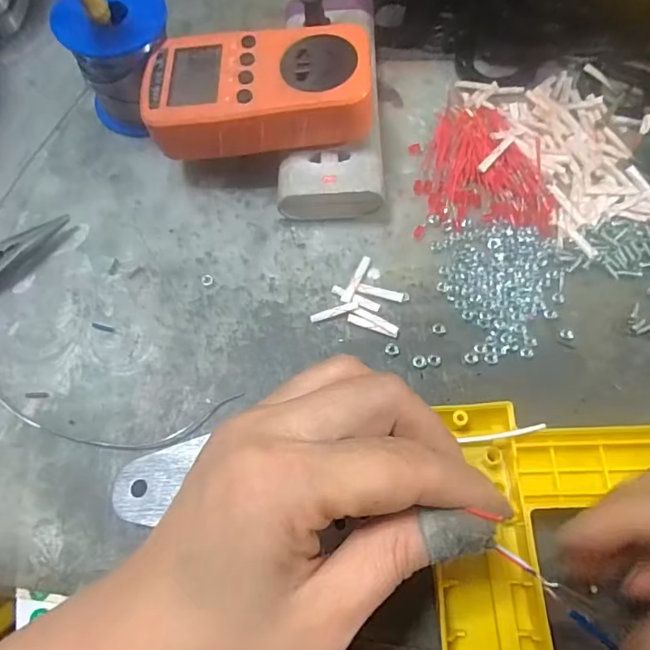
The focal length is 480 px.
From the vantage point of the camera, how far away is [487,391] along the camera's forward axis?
0.26 m

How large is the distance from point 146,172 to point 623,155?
1.014 feet

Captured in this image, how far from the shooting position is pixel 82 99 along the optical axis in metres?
0.34

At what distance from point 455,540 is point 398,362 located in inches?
5.27

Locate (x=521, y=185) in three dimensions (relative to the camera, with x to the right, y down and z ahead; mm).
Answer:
(122, -87, 299)

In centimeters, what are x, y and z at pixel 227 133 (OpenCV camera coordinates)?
(-5.4, -10.6, 26.8)

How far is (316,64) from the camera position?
0.26 meters

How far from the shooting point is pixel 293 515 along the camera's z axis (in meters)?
0.12

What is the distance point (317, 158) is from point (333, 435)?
194 mm

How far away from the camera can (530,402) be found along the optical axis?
0.839 feet

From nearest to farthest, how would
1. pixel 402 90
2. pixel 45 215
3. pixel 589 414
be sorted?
pixel 589 414
pixel 45 215
pixel 402 90

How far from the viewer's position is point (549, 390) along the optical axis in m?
0.26

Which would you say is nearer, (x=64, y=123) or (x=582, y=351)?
(x=582, y=351)

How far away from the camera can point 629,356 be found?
0.27 metres

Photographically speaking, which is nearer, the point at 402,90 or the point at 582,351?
the point at 582,351

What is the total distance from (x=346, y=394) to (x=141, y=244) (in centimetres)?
20.3

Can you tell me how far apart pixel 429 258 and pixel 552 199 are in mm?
88

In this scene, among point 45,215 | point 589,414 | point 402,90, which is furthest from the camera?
point 402,90

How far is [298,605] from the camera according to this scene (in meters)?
0.12

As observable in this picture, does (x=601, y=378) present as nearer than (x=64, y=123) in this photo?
Yes

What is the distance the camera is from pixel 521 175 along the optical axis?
0.30 metres

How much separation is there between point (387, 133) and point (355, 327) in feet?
0.47

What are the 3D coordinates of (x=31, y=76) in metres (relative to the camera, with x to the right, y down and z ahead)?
(-0.212, -0.179, 0.348)
